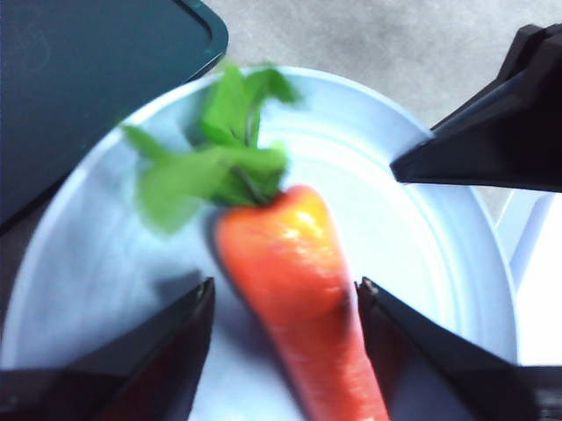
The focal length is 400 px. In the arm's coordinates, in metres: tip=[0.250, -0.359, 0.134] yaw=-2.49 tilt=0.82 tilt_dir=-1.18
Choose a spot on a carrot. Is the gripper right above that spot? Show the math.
Carrot: pixel (276, 239)
Spot straight below the gripper: (272, 319)
Gap right in the image ≈ -0.003 m
Gap up in the image ≈ 0.025 m
Image right, in the arm's axes = (cos(yaw), sin(yaw)) = (cos(-2.49), sin(-2.49)) = (-0.795, -0.606)
Image up, in the arm's axes = (-sin(yaw), cos(yaw)) = (0.606, -0.795)
Move = gap right * image right + gap up * image up = -0.003 * (-0.795, -0.606) + 0.025 * (0.606, -0.795) = (0.018, -0.018) m
Goal = tip + move = (0.250, -0.359) + (0.018, -0.018) = (0.268, -0.377) m
Length of the move = sqrt(0.018^2 + (-0.018)^2) = 0.025 m
Lined up (within 0.02 m)? 0.025 >= 0.02, so no
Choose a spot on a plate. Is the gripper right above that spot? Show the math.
Plate: pixel (98, 274)
Spot straight below the gripper: (272, 319)
Gap right in the image ≈ -0.062 m
Gap up in the image ≈ 0.016 m
Image right, in the arm's axes = (cos(yaw), sin(yaw)) = (cos(-2.49), sin(-2.49)) = (-0.795, -0.606)
Image up, in the arm's axes = (-sin(yaw), cos(yaw)) = (0.606, -0.795)
Move = gap right * image right + gap up * image up = -0.062 * (-0.795, -0.606) + 0.016 * (0.606, -0.795) = (0.059, 0.025) m
Goal = tip + move = (0.250, -0.359) + (0.059, 0.025) = (0.309, -0.334) m
Length of the move = sqrt(0.059^2 + 0.025^2) = 0.064 m
Lined up (within 0.02 m)? 0.064 >= 0.02, so no
